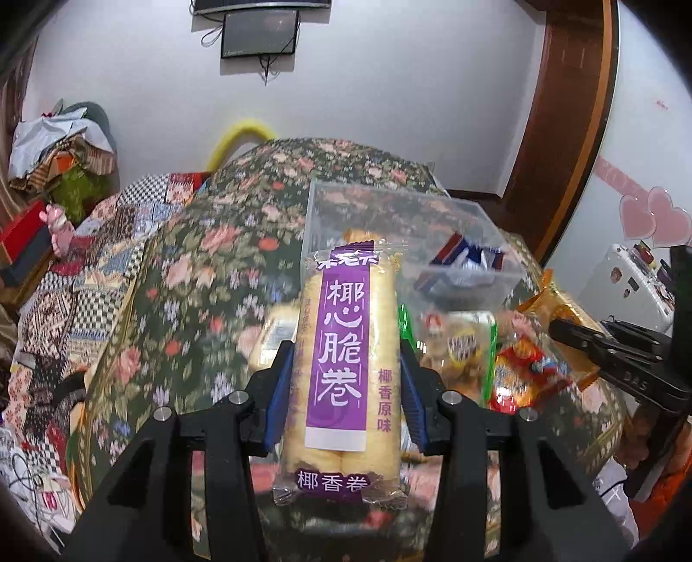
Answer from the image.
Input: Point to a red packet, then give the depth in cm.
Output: (523, 381), 20.6 cm
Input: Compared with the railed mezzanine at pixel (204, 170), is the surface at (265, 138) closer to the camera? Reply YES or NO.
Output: This image doesn't seem to have a railed mezzanine in it.
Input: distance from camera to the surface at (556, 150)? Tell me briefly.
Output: About 134.5 cm from the camera.
